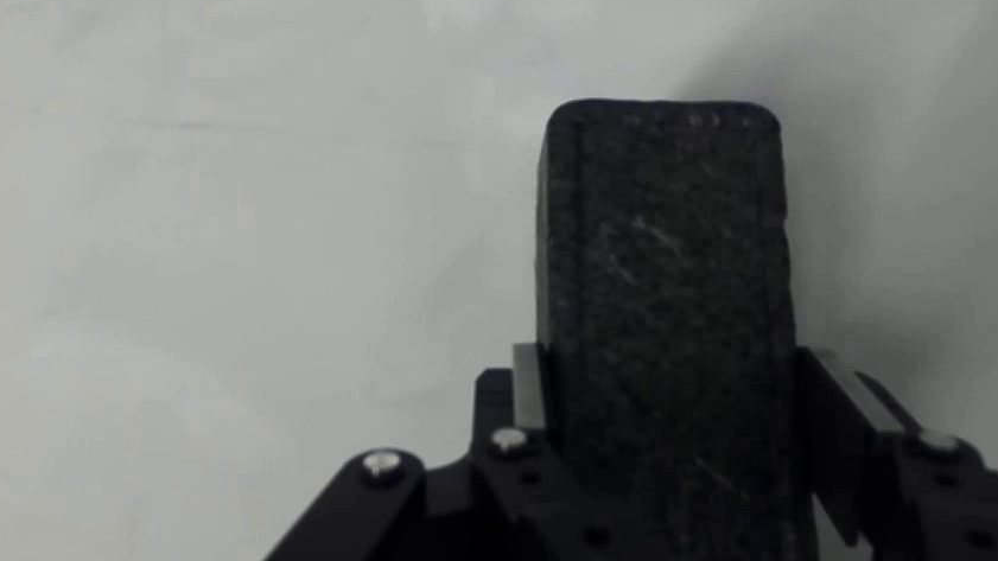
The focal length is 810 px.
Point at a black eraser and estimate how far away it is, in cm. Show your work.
Pixel: (671, 248)
Endpoints: (543, 351), (795, 328)
Apparent size = √((795 - 543)² + (351 - 328)²) = 253 px
Physical size ≈ 4.9 cm
Distance = focal length × physical size / apparent size = 810 × 4.9 / 253 = 15.7 cm
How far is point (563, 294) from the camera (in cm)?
15.9
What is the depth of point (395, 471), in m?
0.117
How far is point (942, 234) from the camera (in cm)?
21.4
